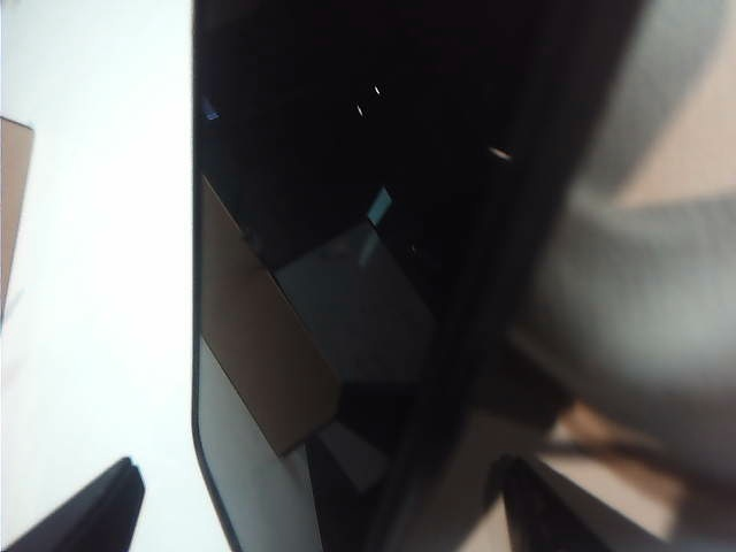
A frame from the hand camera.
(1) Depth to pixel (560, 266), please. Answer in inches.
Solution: Approximately 4.3 in.
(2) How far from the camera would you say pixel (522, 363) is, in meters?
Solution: About 0.112 m from the camera.
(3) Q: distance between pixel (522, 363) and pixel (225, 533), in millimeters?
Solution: Estimated: 109 mm.
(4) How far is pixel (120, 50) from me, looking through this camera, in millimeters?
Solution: 286 mm, roughly.
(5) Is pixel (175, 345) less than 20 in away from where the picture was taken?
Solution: yep
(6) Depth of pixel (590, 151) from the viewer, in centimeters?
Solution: 10.8 cm, roughly.
